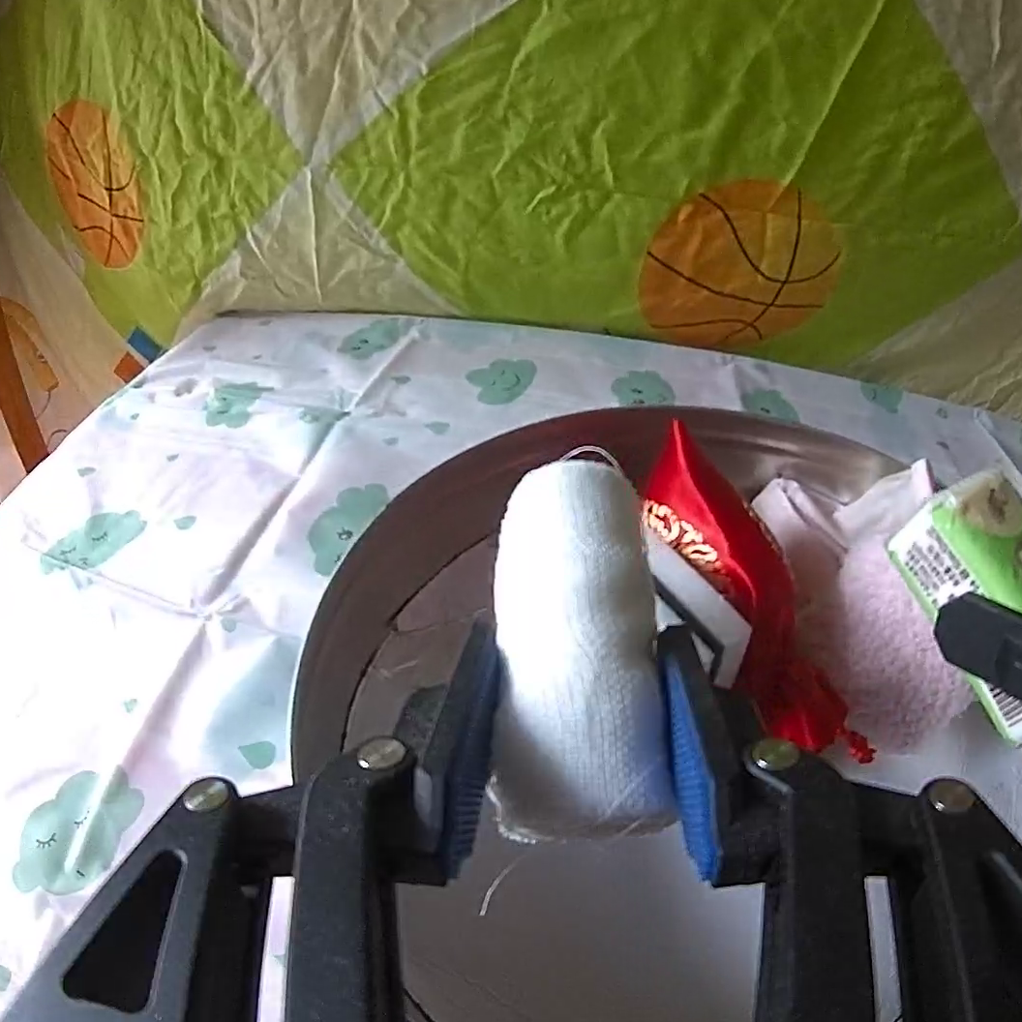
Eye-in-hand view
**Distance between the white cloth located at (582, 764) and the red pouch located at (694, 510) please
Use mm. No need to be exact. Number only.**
112

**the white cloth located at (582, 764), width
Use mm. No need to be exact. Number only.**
28

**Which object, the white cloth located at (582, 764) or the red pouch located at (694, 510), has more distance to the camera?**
red pouch

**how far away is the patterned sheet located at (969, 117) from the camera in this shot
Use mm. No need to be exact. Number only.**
288

